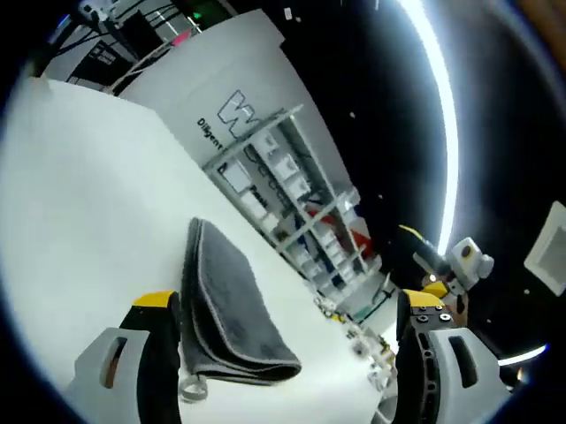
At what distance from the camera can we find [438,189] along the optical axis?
208.2 cm

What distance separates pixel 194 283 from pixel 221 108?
8.639 ft

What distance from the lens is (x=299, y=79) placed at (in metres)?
2.447

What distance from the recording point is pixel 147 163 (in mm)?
325

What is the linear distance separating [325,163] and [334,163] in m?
0.235

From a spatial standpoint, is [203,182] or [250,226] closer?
[203,182]

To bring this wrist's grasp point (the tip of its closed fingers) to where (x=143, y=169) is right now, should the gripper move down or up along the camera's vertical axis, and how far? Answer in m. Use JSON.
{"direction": "up", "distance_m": 0.137}

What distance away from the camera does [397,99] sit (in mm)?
1721

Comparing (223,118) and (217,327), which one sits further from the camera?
(223,118)

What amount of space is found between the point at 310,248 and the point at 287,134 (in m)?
2.381

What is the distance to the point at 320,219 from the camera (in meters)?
3.508

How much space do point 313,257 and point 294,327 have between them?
3.691 m

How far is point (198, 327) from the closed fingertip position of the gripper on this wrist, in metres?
0.114

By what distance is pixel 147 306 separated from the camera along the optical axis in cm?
7.1

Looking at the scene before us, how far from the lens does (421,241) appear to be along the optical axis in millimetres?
295

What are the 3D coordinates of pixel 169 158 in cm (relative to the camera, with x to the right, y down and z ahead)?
(-37.7, -17.1, 50.2)

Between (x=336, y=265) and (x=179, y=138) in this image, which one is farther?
(x=336, y=265)

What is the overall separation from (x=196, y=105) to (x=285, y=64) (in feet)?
4.794

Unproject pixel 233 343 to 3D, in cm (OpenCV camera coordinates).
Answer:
(-5.6, 14.1, 15.9)

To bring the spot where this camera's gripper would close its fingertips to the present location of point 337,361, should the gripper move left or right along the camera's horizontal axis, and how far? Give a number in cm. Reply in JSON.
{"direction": "right", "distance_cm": 17.7}

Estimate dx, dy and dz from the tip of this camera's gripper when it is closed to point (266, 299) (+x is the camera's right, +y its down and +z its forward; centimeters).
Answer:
(-4.9, 17.7, 32.0)

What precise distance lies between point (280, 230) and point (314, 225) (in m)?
0.613

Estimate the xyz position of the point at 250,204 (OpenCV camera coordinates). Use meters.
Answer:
(-0.507, -0.100, 2.629)

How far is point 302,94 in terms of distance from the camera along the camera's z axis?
2577 mm

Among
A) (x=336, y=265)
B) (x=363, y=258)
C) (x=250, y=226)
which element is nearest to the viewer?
(x=250, y=226)

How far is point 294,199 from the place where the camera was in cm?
253.3

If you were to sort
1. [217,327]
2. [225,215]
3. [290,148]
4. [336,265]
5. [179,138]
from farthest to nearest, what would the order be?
[336,265], [290,148], [179,138], [225,215], [217,327]
